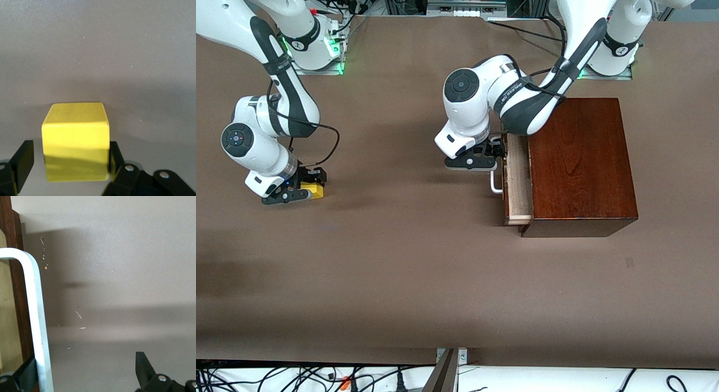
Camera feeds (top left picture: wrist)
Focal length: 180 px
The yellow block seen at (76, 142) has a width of 49 mm.
